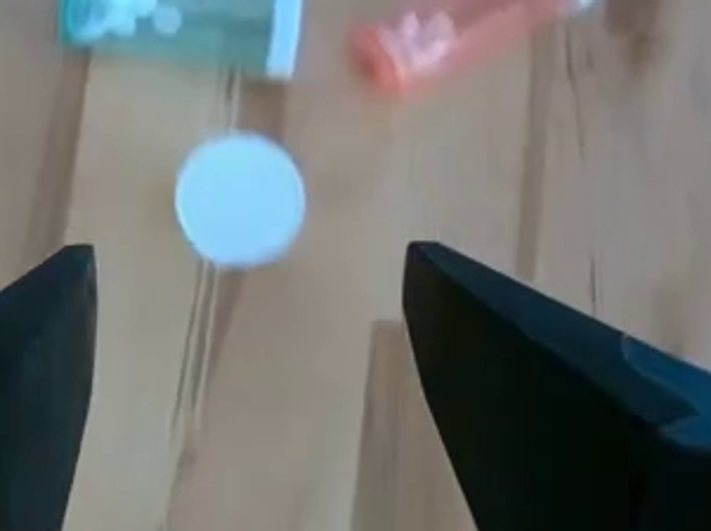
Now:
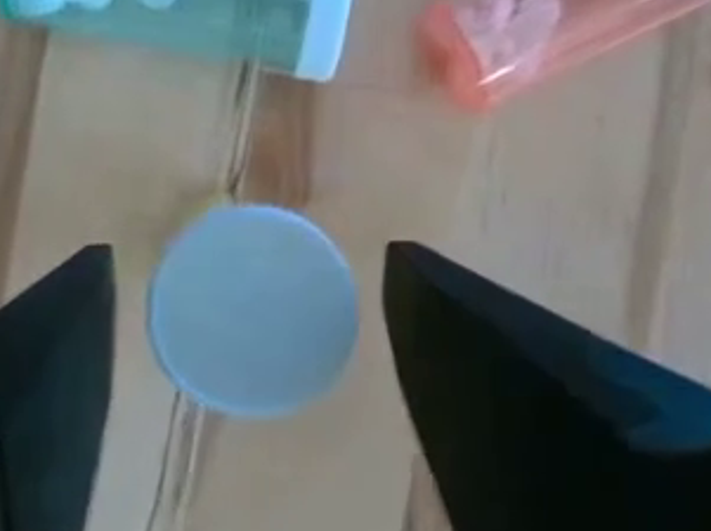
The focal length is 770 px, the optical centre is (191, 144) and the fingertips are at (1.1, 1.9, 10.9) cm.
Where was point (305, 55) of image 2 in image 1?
[271, 62]
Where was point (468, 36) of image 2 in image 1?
[387, 48]
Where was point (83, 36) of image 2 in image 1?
[117, 54]
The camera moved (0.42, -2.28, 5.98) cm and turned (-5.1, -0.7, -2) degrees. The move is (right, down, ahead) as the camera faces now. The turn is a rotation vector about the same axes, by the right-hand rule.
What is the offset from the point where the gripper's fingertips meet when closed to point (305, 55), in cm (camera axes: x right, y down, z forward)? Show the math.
Match in image 1: (271, 62)
Lens distortion: small
Without the rotation = (271, 62) rotated by (5.1, 0.7, 2) degrees = (286, -5)
Disparity in y = -5 - 55 = -60 px
Pixels from centre = -5 - 144 = -149 px
Depth = (focal length * move down - pixels from centre * move ahead) / disparity = (770 * (-2.28) - (-149) * 5.98) / (-60) = (-1755.6 - (-891.02)) / (-60) = -864.58 / (-60) = 14.4 cm
Right of the camera = (x - centre x) * depth / focal length = (305 - 191) * 14.4 / 770 = 2.1 cm
Down from the camera = (y - centre y) * depth / focal length = (55 - 144) * 14.4 / 770 = -1.7 cm
Offset = (right, down, depth) - fingertips = (2.1, -1.7, 14.4) - (1.1, 1.9, 10.9) = (1.0, -3.6, 3.5) cm
Between the fingers? no
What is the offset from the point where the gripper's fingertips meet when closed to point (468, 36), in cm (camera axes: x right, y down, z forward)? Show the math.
Match in image 1: (387, 48)
Lens distortion: small
Without the rotation = (387, 48) rotated by (5.1, 0.7, 2) degrees = (405, -16)
Disparity in x = 405 - 468 = -63 px
Pixels from centre = 405 - 191 = 214 px
Depth = (focal length * move right - pixels from centre * move ahead) / disparity = (770 * 0.42 - 214 * 5.98) / (-63) = (323.4 - 1279.72) / (-63) = -956.32 / (-63) = 15.2 cm
Right of the camera = (x - centre x) * depth / focal length = (468 - 191) * 15.2 / 770 = 5.5 cm
Down from the camera = (y - centre y) * depth / focal length = (36 - 144) * 15.2 / 770 = -2.1 cm
Offset = (right, down, depth) - fingertips = (5.5, -2.1, 15.2) - (1.1, 1.9, 10.9) = (4.4, -4.0, 4.3) cm
Between the fingers? no
